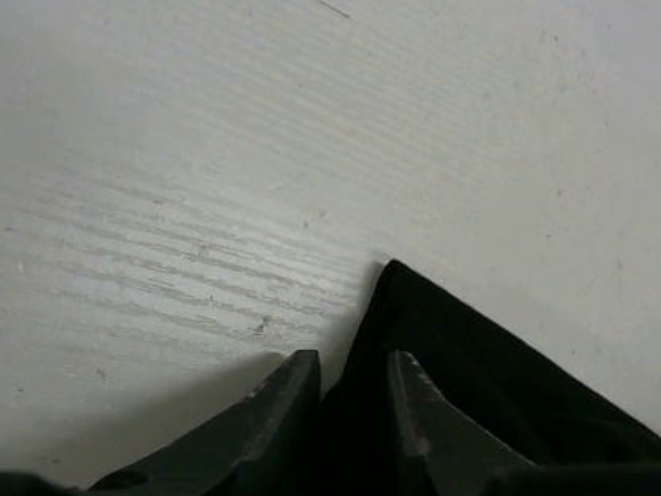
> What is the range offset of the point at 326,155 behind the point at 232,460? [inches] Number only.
3.4
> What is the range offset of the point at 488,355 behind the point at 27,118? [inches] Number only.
2.0
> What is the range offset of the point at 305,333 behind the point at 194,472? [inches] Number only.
3.2
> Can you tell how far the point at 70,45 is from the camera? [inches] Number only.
5.4
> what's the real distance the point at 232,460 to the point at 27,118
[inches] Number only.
3.4
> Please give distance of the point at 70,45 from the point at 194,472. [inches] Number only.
3.9
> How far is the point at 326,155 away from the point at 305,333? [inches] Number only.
1.9
